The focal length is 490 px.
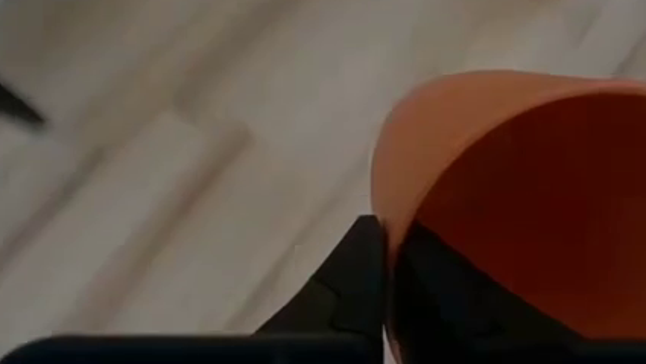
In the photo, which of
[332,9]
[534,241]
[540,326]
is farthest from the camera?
[332,9]

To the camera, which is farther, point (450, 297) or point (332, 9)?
point (332, 9)

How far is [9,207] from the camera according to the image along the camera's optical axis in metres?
0.330

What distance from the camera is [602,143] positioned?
12.6cm

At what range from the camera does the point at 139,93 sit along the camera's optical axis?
346 millimetres

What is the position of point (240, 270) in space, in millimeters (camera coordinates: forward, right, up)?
(357, -58, -62)

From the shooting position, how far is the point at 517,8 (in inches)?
16.25

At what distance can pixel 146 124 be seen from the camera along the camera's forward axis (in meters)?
0.347

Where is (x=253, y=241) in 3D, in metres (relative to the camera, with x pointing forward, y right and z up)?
(0.359, -0.050, -0.042)

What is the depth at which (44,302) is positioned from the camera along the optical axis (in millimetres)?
333

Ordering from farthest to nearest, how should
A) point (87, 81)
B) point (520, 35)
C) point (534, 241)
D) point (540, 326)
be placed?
point (520, 35)
point (87, 81)
point (534, 241)
point (540, 326)

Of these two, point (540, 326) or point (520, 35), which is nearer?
point (540, 326)

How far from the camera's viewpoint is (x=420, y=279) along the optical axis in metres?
0.076

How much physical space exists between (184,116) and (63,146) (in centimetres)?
8.1

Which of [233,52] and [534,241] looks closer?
[534,241]

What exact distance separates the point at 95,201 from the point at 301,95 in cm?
16.1

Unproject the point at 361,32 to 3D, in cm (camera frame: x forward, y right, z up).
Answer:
(38.0, 3.0, 11.7)

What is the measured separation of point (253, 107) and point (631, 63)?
0.354 meters

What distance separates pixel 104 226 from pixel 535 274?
28.8 centimetres

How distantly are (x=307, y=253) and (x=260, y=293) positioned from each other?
1.72 inches

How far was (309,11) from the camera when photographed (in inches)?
14.64

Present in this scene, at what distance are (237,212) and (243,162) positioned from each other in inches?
1.43

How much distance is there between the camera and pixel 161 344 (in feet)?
0.121
